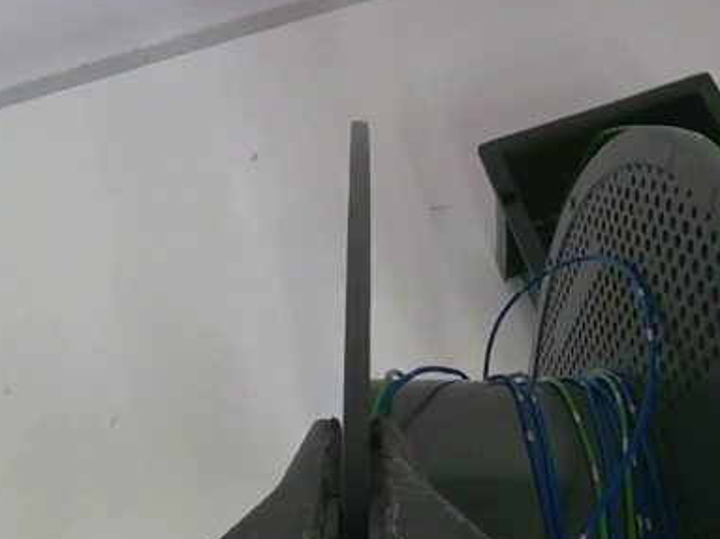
The photo places the spot at pixel column 241, row 425 at a depth of 17 inches.
The spot at pixel column 53, row 198 appears at a camera distance of 21 inches.
In camera coordinates, the spot at pixel column 638, row 310 has a depth of 7 inches.
The spot at pixel column 40, row 181 appears at a camera distance of 21 inches.
Out of the dark grey spool @ column 713, row 355 and the spot at pixel column 412, row 348, closest to the camera is the dark grey spool @ column 713, row 355.
